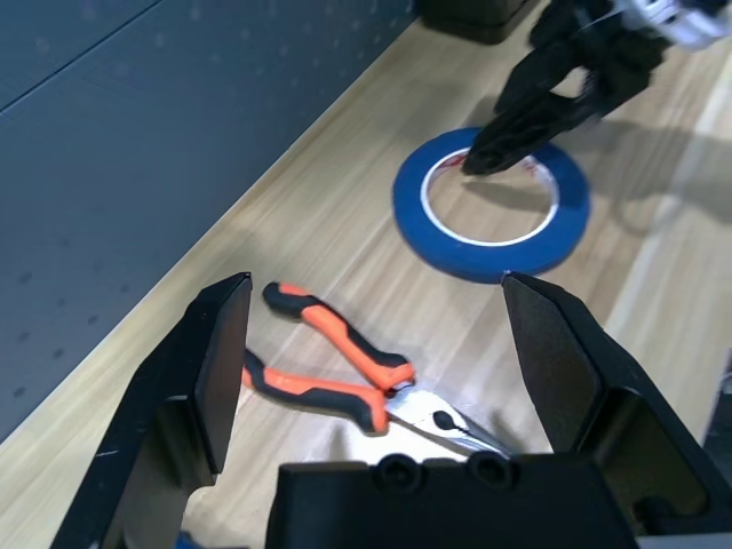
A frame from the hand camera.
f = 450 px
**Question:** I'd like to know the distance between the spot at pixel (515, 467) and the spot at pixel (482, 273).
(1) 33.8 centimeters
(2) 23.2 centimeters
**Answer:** (2)

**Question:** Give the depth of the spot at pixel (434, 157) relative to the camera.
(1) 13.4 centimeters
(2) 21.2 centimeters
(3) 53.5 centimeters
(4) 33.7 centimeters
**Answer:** (4)

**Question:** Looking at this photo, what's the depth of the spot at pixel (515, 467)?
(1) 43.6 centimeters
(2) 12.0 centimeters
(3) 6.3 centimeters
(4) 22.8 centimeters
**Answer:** (3)

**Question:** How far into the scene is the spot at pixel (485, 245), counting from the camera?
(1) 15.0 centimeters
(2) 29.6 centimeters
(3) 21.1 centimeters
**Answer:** (2)

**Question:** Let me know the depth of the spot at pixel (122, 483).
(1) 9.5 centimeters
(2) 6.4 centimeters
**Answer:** (2)

